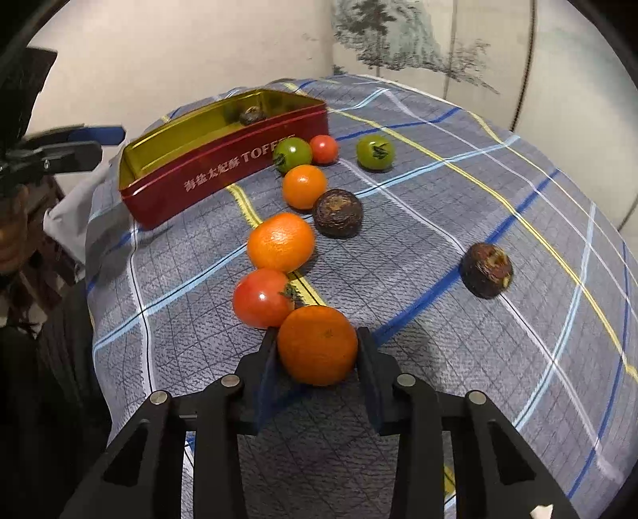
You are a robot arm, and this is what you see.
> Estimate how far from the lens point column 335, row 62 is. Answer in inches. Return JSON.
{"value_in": 51.4}
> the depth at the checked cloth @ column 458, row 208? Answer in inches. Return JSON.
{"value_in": 7.4}
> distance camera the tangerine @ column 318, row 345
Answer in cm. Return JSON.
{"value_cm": 9.5}
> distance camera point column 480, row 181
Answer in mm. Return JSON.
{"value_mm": 215}
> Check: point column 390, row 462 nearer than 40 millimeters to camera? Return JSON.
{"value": false}
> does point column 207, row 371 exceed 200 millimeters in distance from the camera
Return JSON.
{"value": false}
